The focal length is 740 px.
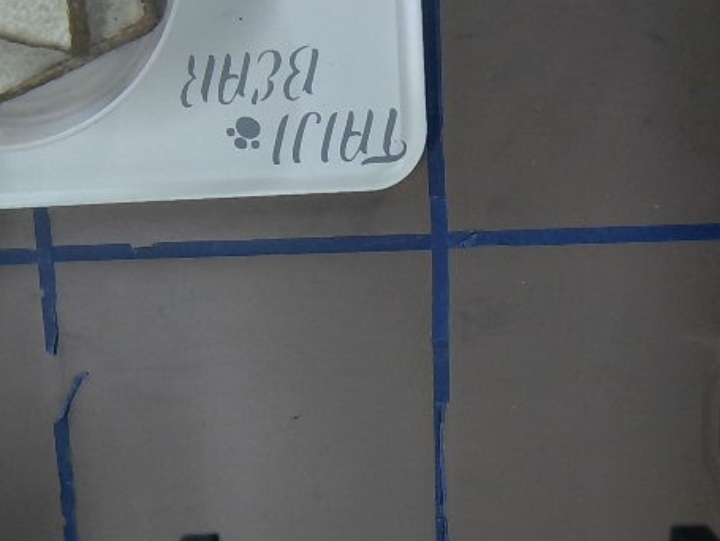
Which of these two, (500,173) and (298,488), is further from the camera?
(298,488)

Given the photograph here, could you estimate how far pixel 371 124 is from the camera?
43.7 centimetres

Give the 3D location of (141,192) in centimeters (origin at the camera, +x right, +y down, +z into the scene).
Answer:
(-13.0, -4.7, 44.4)

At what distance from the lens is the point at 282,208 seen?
448 mm

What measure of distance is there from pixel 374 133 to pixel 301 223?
0.070 meters

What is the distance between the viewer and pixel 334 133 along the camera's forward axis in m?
0.439

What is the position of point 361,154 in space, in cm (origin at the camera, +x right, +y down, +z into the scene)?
(0.1, -6.9, 43.9)

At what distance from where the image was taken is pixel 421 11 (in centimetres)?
42.9

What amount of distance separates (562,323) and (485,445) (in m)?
0.091

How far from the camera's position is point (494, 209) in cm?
44.0

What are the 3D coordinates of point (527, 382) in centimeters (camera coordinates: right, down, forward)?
(10.4, 6.9, 45.1)

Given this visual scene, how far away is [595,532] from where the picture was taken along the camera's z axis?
0.460m

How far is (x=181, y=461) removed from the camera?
18.45 inches

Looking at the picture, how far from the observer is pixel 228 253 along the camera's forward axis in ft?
1.485

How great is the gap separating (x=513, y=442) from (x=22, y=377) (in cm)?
31.0

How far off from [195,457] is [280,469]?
0.179 feet

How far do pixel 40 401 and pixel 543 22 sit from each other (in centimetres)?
38.4

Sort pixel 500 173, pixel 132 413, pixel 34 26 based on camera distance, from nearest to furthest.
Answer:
pixel 34 26, pixel 500 173, pixel 132 413

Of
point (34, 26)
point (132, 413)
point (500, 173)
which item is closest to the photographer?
point (34, 26)

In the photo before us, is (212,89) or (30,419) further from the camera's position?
(30,419)

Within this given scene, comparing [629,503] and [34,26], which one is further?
[629,503]

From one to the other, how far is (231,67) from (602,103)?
0.718 ft

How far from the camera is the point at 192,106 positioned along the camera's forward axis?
0.443m
